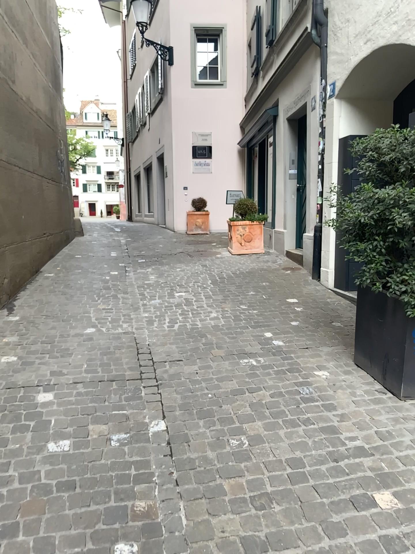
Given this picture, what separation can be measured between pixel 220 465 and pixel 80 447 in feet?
2.35

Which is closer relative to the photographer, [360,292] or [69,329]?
[360,292]

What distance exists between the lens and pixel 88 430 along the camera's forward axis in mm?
2473

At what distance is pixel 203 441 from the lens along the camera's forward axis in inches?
94.5

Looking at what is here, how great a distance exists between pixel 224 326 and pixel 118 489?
2.20 metres

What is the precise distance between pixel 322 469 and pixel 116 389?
4.55 ft

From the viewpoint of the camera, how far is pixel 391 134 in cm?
270

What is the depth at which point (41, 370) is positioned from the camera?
10.4 ft

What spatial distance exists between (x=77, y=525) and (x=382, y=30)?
4.20 metres

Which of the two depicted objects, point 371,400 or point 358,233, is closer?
point 371,400

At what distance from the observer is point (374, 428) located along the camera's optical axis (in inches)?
96.3

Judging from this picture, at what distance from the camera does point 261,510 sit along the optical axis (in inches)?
75.7

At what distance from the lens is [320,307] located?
182 inches

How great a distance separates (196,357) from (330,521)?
69.5 inches

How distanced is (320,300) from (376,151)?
2.23m

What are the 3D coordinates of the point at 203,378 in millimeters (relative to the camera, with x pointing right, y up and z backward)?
(-23, -729, -3115)

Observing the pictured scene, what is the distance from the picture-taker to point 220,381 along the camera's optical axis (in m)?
3.07

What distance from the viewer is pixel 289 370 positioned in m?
3.19

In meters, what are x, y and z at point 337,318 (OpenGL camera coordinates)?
(1.21, -0.44, -4.28)

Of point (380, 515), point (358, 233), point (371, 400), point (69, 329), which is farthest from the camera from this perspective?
point (69, 329)

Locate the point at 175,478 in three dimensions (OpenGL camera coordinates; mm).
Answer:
(-146, -957, -2127)

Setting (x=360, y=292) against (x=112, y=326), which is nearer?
(x=360, y=292)

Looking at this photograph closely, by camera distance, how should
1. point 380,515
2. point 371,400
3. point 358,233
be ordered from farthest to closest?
point 358,233 → point 371,400 → point 380,515
